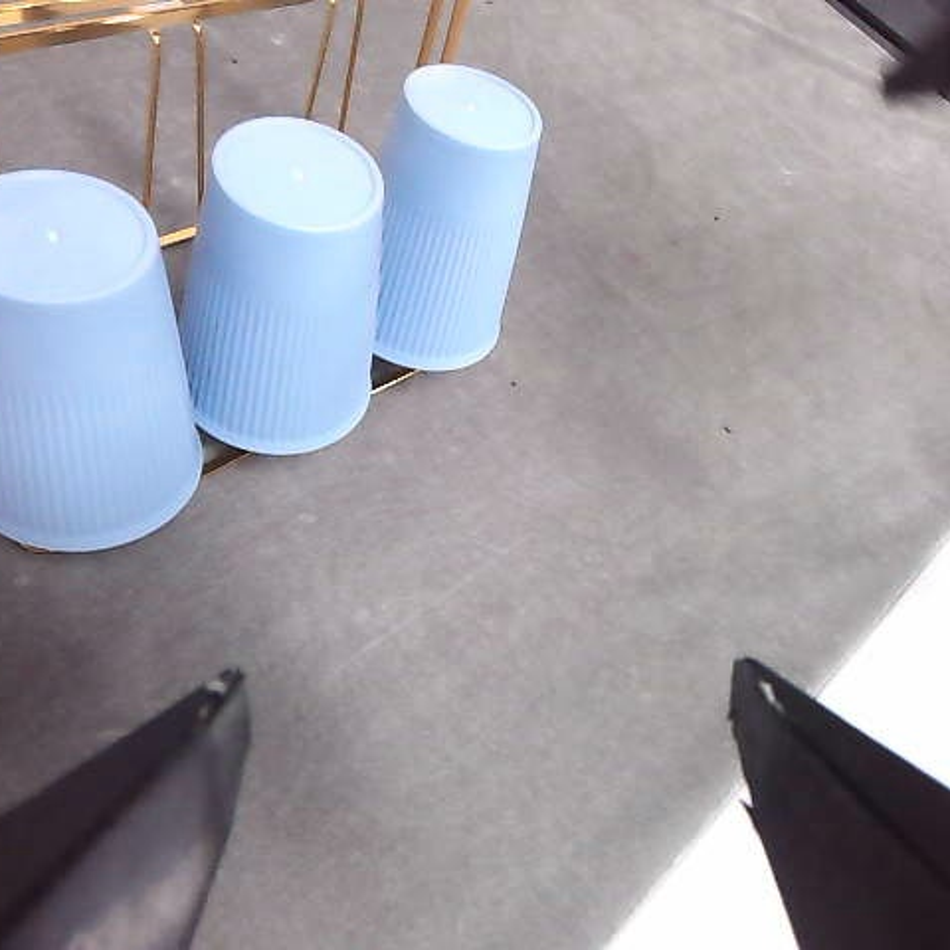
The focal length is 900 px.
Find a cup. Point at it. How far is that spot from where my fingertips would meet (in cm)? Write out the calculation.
Where the fingertips would meet: pixel (498, 691), depth: about 12.3 cm
Cup: pixel (70, 400), depth: about 26.8 cm
Forward = object depth - fingertip depth = 26.8 - 12.3 = 14.5 cm
Right of the fingertips: about -12.6 cm
Down from the fingertips: about -5.2 cm
Distance = sqrt(forward^2 + right^2 + down^2) = sqrt(14.5^2 + (-12.6)^2 + (-5.2)^2) = 19.9 cm
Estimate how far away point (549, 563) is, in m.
0.427
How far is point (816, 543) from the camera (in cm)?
48.8
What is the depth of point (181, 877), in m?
0.101
